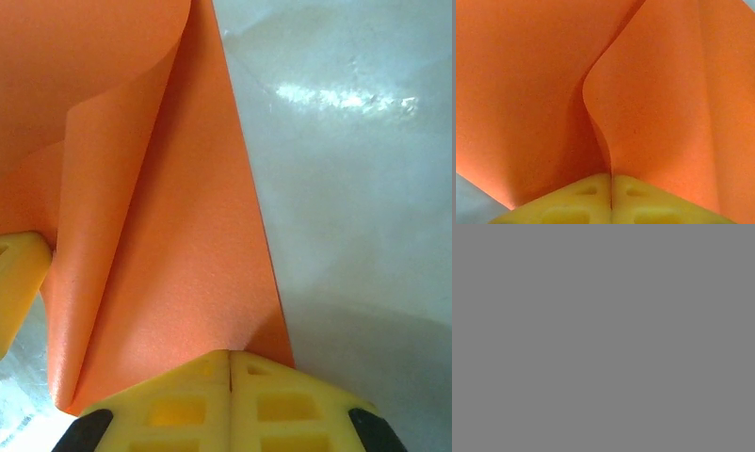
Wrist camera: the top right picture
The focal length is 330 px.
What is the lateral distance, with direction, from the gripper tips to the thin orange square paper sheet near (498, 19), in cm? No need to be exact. Around 3 cm left.
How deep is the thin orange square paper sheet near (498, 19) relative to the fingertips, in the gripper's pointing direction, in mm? Close to 17 mm.
